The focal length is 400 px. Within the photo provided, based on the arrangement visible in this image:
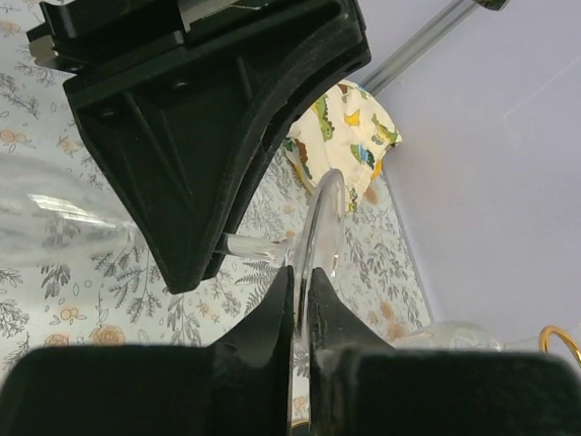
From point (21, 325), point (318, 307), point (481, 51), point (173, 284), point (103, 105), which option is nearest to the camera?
point (318, 307)

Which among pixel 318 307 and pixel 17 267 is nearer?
pixel 318 307

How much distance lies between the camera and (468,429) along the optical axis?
0.029 m

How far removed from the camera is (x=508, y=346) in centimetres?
60.4

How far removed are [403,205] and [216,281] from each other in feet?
1.548

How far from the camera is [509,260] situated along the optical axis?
0.617 meters

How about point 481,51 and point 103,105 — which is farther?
point 481,51

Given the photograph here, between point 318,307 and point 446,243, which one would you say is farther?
point 446,243

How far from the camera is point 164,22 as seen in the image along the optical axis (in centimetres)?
12.7

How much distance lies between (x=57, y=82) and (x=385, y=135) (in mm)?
551

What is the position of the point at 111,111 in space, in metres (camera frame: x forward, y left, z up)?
(0.138, 0.061, 0.036)

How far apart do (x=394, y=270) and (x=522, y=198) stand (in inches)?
9.19

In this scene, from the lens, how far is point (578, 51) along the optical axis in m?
0.573

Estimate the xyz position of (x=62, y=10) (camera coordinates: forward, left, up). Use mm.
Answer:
(120, 68, 62)

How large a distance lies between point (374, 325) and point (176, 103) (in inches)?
20.03

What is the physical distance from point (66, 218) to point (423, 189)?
0.605m

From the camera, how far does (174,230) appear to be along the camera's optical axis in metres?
0.151

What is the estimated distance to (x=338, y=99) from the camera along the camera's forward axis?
69.6cm

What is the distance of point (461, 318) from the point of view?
0.670 metres

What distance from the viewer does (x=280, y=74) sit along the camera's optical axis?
119 mm

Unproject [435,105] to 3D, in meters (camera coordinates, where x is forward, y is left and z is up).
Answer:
(0.756, -0.281, 0.217)

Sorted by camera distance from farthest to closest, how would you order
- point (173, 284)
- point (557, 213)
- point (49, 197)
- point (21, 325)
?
1. point (557, 213)
2. point (49, 197)
3. point (21, 325)
4. point (173, 284)

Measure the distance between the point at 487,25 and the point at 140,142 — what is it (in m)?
0.749
